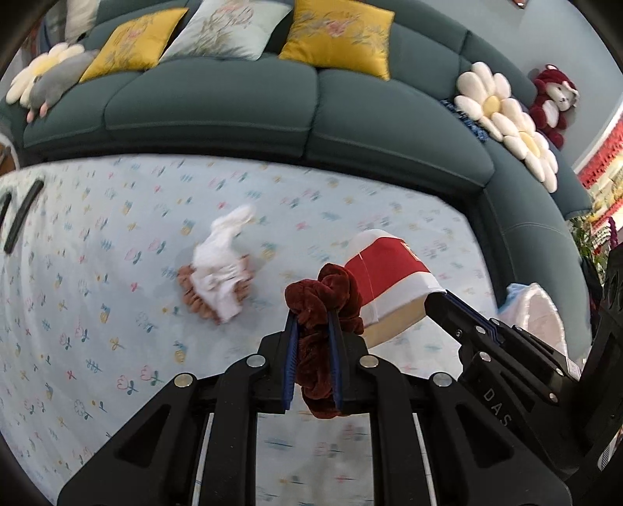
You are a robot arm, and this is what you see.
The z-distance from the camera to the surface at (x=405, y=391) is 2.4 in.
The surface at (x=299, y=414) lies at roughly 7.0 in from the camera.
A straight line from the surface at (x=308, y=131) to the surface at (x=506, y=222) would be 27.8 in long.
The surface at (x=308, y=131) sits 24.0 in from the camera.
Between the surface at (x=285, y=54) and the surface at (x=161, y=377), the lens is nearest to the surface at (x=161, y=377).
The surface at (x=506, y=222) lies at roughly 23.9 in from the camera.
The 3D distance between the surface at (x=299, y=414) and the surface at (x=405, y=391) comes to 6.3 in.
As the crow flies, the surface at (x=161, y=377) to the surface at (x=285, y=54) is 40.0 in.
